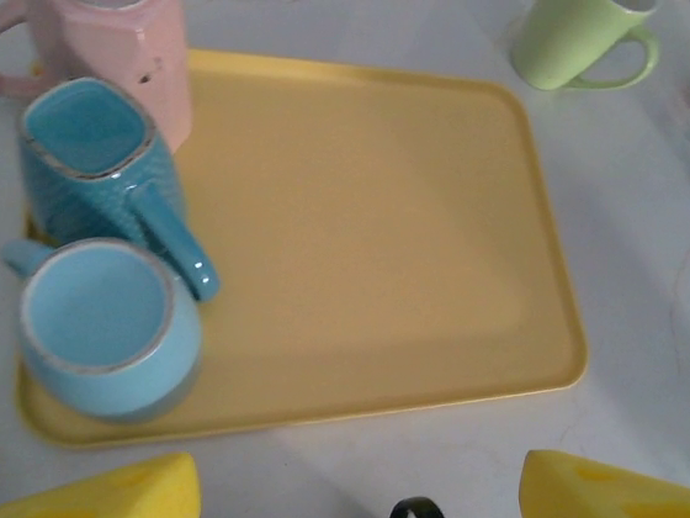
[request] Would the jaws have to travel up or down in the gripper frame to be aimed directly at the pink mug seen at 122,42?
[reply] up
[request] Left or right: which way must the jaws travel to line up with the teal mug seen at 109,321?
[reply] left
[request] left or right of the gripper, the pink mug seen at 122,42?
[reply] left
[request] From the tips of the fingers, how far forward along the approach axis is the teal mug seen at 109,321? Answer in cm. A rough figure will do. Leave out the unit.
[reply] 10
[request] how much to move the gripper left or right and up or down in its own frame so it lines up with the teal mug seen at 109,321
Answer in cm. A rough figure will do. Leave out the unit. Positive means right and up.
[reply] -10, -2
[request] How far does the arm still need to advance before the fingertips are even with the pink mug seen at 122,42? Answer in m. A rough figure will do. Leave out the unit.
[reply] 0.19
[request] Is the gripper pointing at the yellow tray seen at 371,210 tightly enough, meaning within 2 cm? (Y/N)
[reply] N
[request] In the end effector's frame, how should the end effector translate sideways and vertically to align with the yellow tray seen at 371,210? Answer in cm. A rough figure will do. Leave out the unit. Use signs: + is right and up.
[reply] 1, -3
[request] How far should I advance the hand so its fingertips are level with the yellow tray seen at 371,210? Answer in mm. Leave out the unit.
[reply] 285
